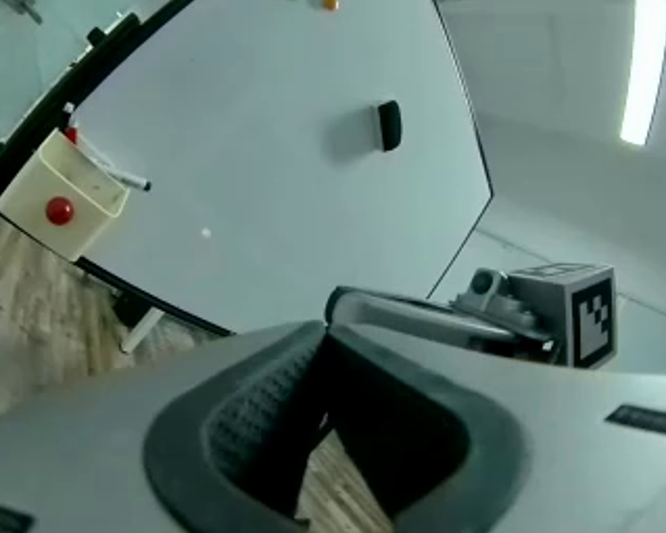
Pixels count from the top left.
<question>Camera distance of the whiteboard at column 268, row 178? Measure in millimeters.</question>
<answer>527mm.</answer>
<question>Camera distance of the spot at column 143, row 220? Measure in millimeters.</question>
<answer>434mm.</answer>
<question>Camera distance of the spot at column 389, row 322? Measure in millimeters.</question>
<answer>166mm.</answer>
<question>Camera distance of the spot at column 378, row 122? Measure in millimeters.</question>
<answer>598mm.</answer>
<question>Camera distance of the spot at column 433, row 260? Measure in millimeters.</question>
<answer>1061mm.</answer>
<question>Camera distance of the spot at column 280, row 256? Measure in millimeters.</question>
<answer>634mm.</answer>
